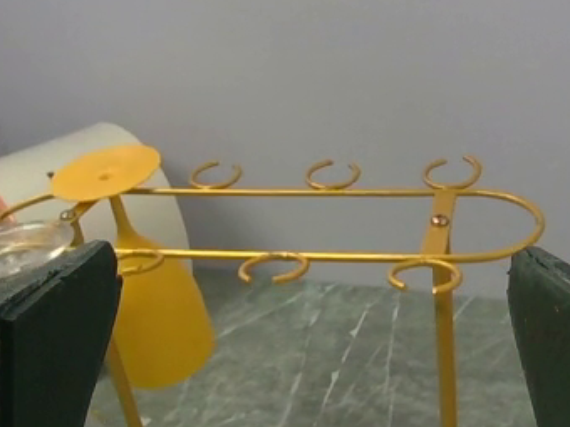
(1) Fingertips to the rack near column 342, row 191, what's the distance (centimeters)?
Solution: 23.8 cm.
